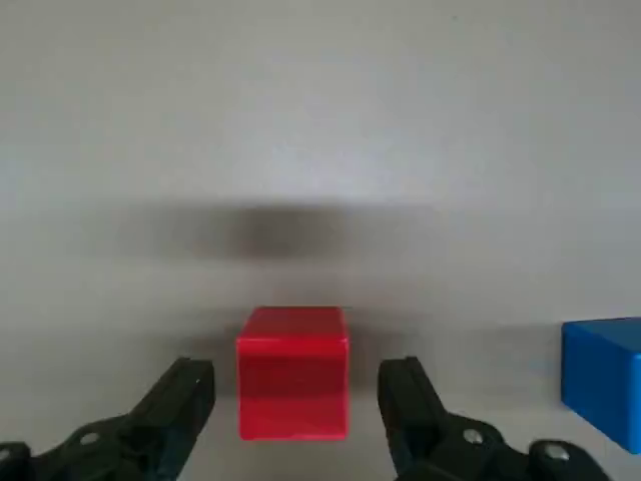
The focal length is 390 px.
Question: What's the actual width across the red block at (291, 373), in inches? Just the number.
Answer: 1.9

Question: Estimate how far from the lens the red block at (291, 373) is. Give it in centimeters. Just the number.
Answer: 17.0

